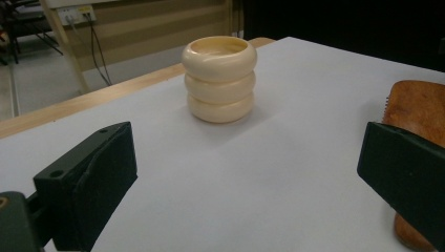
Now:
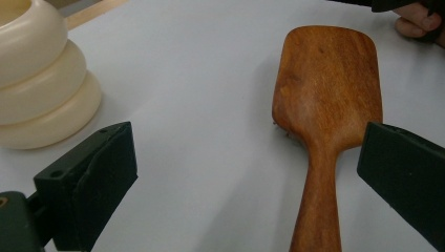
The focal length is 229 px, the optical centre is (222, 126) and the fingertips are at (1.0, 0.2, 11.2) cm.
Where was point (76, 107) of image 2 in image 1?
[239, 106]
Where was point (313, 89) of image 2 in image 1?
[417, 118]
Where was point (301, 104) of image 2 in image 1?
[408, 125]
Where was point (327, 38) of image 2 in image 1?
[430, 89]
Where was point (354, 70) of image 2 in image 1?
out of view
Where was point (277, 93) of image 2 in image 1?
[387, 118]
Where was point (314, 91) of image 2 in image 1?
[418, 119]
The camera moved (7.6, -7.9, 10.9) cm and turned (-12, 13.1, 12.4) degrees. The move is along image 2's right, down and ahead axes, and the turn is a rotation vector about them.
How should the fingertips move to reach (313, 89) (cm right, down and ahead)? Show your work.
Same point in image 1: (417, 118)
Lens distortion: small
Without the rotation = (417, 118) rotated by (12, -13.1, -12.4) degrees = (336, 41)
Shift in y = 41 - 89 = -48 px
Pixels from centre = 41 - 126 = -85 px
Depth = (focal length * move down - pixels from centre * move ahead) / shift = (229 * (-7.9) - (-85) * 10.9) / (-48) = (-1809.1 - (-926.5)) / (-48) = -882.6 / (-48) = 18.4 cm
Right of the camera = (x - centre x) * depth / focal length = (313 - 222) * 18.4 / 229 = 7.3 cm
Down from the camera = (y - centre y) * depth / focal length = (89 - 126) * 18.4 / 229 = -3.0 cm
Offset = (right, down, depth) - fingertips = (7.3, -3.0, 18.4) - (1.0, 0.2, 11.2) = (6.3, -3.2, 7.2) cm
Would closing now pinch that exact spot? no
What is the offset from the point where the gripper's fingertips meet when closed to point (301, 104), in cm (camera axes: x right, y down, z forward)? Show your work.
Same point in image 1: (408, 125)
Lens distortion: small
Without the rotation = (408, 125) rotated by (12, -13.1, -12.4) degrees = (330, 49)
Shift in y = 49 - 104 = -55 px
Pixels from centre = 49 - 126 = -77 px
Depth = (focal length * move down - pixels from centre * move ahead) / shift = (229 * (-7.9) - (-77) * 10.9) / (-55) = (-1809.1 - (-839.3)) / (-55) = -969.8 / (-55) = 17.6 cm
Right of the camera = (x - centre x) * depth / focal length = (301 - 222) * 17.6 / 229 = 6.1 cm
Down from the camera = (y - centre y) * depth / focal length = (104 - 126) * 17.6 / 229 = -1.7 cm
Offset = (right, down, depth) - fingertips = (6.1, -1.7, 17.6) - (1.0, 0.2, 11.2) = (5.1, -1.9, 6.4) cm
Would closing now pinch that exact spot? no
